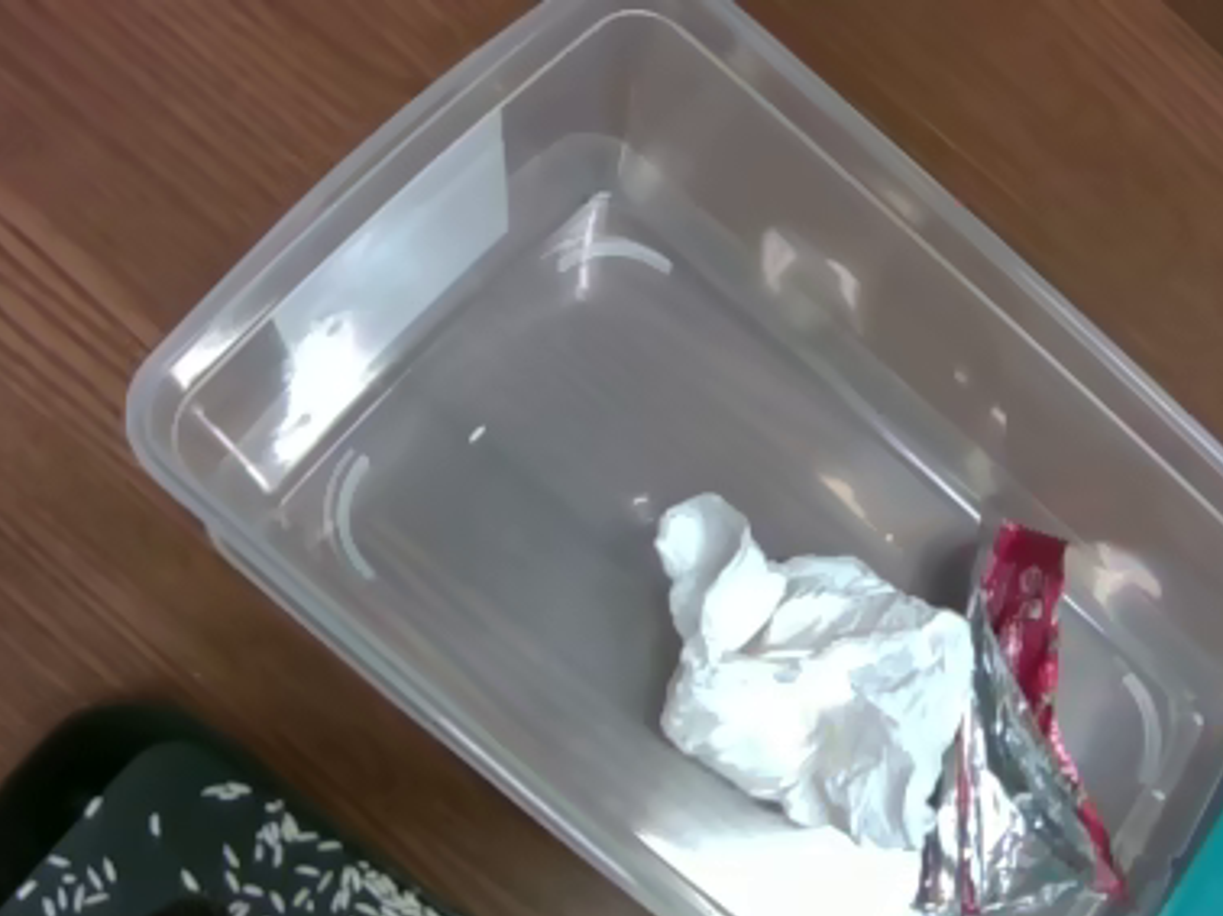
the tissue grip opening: 91 millimetres
